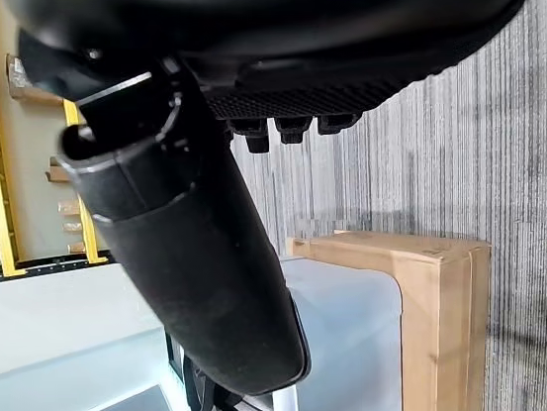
I want to know how far the surface at [286, 375] is from the camera. No need to be exact. From the lens, the surface at [286, 375] is about 85 mm away.
depth from camera for the surface at [475, 120]
No need to be exact. The surface at [475, 120] has a depth from the camera of 585 mm.
Next, the distance between the surface at [352, 328] and the surface at [505, 284]. No need to be exact. The surface at [352, 328] and the surface at [505, 284] are 321 mm apart.
ok so the surface at [255, 348] and the surface at [352, 328], which one is further away from the camera in this shot Between the surface at [352, 328] and the surface at [255, 348], the one that lies farther from the camera is the surface at [352, 328].
the depth at the surface at [519, 36]? No need to be exact. In camera coordinates, the surface at [519, 36] has a depth of 524 mm.
what is distance of the surface at [505, 284] to the camera
No need to be exact. The surface at [505, 284] lies at roughly 546 mm from the camera.
